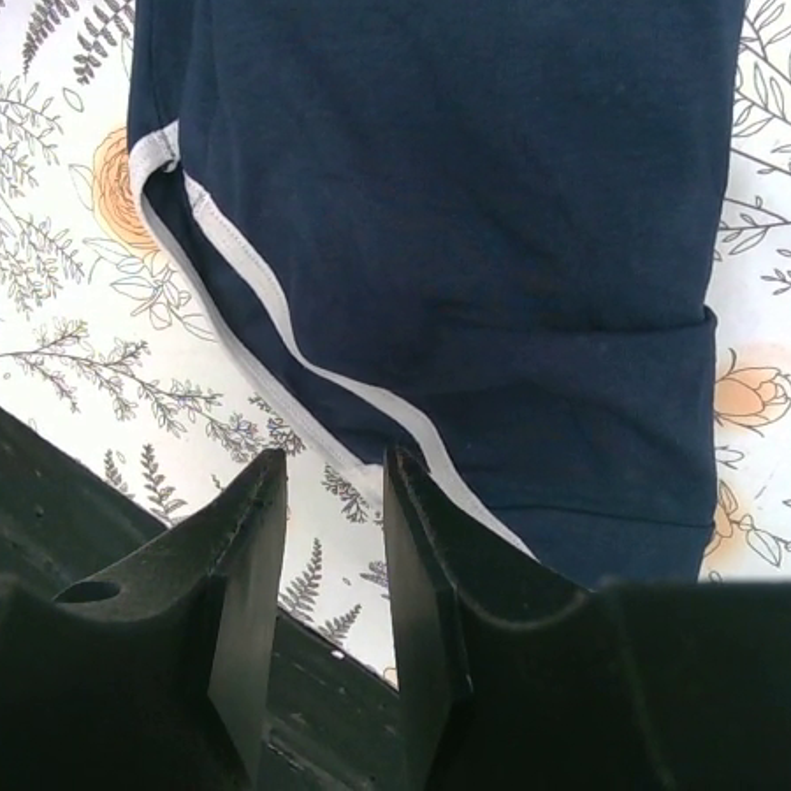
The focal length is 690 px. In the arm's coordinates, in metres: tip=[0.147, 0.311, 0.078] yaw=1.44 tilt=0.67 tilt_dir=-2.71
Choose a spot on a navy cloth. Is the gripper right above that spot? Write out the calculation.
Navy cloth: pixel (466, 148)
Where the gripper would land: (401, 397)
Gap right in the picture ≈ 0.015 m
Gap up in the picture ≈ 0.064 m
Picture right, in the arm's axes = (cos(yaw), sin(yaw)) = (cos(1.44), sin(1.44)) = (0.130, 0.991)
Picture up, in the arm's axes = (-sin(yaw), cos(yaw)) = (-0.991, 0.130)
Move = gap right * picture right + gap up * picture up = 0.015 * (0.130, 0.991) + 0.064 * (-0.991, 0.130) = (-0.061, 0.023) m
Goal = tip + move = (0.147, 0.311) + (-0.061, 0.023) = (0.086, 0.334) m
Distance to move = sqrt((-0.061)^2 + 0.023^2) = 0.065 m
Lined up (within 0.02 m)? 0.065 >= 0.02, so no
